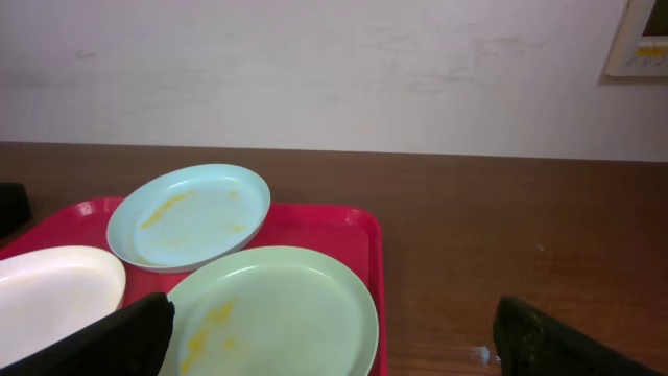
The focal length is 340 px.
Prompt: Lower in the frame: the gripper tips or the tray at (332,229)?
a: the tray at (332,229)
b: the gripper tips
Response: b

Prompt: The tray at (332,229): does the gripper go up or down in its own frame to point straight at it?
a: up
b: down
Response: b

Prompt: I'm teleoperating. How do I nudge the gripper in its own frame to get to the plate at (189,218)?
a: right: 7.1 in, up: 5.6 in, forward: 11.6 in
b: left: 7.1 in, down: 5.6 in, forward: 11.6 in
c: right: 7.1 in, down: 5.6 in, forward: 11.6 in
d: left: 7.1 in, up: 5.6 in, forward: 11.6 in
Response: b

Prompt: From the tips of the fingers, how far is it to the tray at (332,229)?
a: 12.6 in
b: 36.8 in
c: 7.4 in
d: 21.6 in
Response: a

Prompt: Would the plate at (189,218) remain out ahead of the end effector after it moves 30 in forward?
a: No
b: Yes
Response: a

